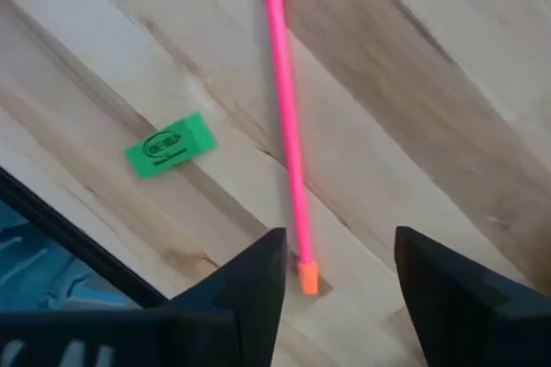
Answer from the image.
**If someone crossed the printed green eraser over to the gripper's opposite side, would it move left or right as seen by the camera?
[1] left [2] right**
2

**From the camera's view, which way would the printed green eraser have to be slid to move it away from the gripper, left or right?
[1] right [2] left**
2

